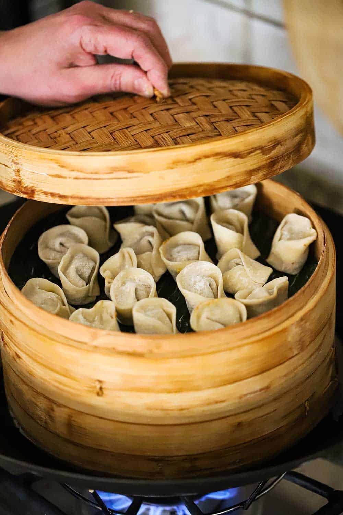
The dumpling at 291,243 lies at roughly 51.2 centimeters from the camera.
